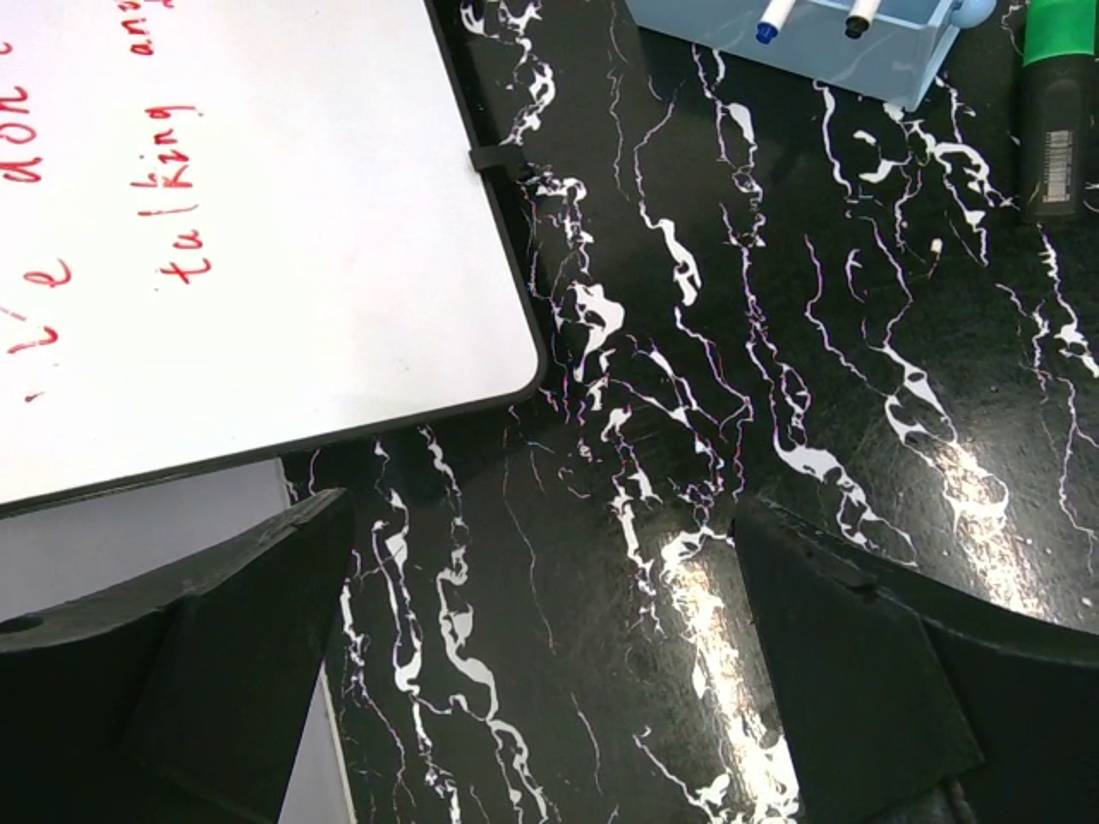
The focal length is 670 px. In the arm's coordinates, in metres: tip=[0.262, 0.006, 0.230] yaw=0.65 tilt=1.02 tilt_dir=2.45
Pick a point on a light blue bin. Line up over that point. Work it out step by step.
Light blue bin: pixel (890, 64)
Spot straight below the gripper: (690, 502)
Error right in the picture ≈ 0.102 m
Error up in the picture ≈ 0.205 m
Picture right, in the arm's axes = (cos(yaw), sin(yaw)) = (cos(0.65), sin(0.65)) = (0.796, 0.605)
Picture up, in the arm's axes = (-sin(yaw), cos(yaw)) = (-0.605, 0.796)
Move = error right × picture right + error up × picture up = 0.102 × (0.796, 0.605) + 0.205 × (-0.605, 0.796) = (-0.043, 0.225) m
Goal = tip + move = (0.262, 0.006) + (-0.043, 0.225) = (0.219, 0.231) m
Length of the move = √((-0.043)² + 0.225²) = 0.229 m
Lined up before moving (within 0.02 m)? 0.229 ≥ 0.02, so no
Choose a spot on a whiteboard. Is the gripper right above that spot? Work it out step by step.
Whiteboard: pixel (306, 284)
Spot straight below the gripper: (690, 502)
Error right in the picture ≈ -0.176 m
Error up in the picture ≈ 0.107 m
Picture right, in the arm's axes = (cos(yaw), sin(yaw)) = (cos(0.65), sin(0.65)) = (0.796, 0.605)
Picture up, in the arm's axes = (-sin(yaw), cos(yaw)) = (-0.605, 0.796)
Move = error right × picture right + error up × picture up = -0.176 × (0.796, 0.605) + 0.107 × (-0.605, 0.796) = (-0.205, -0.021) m
Goal = tip + move = (0.262, 0.006) + (-0.205, -0.021) = (0.057, -0.015) m
Length of the move = √((-0.205)² + (-0.021)²) = 0.206 m
Lined up (within 0.02 m)? 0.206 ≥ 0.02, so no
